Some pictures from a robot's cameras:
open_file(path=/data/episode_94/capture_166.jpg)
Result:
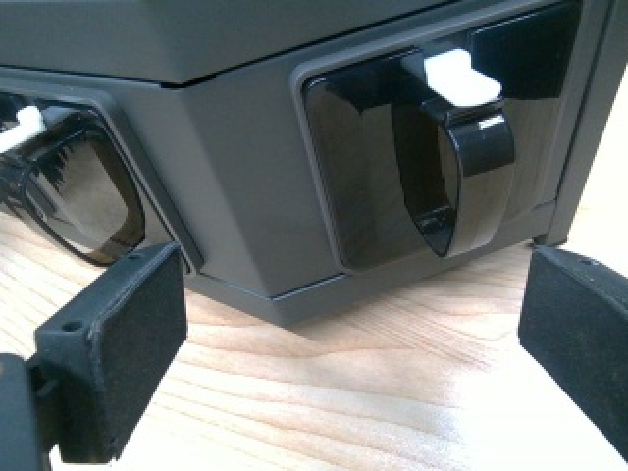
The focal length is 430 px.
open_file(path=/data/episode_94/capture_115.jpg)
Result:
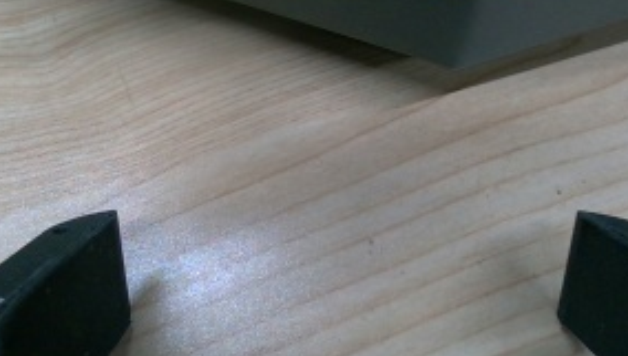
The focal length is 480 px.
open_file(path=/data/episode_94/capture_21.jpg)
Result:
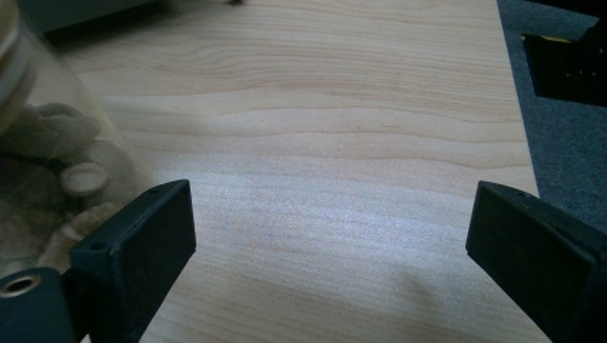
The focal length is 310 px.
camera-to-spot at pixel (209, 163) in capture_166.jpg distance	4.8 inches
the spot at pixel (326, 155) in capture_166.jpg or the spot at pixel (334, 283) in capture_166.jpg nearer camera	the spot at pixel (326, 155) in capture_166.jpg
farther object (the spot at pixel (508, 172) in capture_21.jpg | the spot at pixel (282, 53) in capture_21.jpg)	the spot at pixel (282, 53) in capture_21.jpg
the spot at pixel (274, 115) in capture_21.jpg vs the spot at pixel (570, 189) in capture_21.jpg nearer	the spot at pixel (274, 115) in capture_21.jpg
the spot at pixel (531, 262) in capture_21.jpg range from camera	2.7 inches
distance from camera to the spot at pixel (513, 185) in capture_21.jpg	5.3 inches
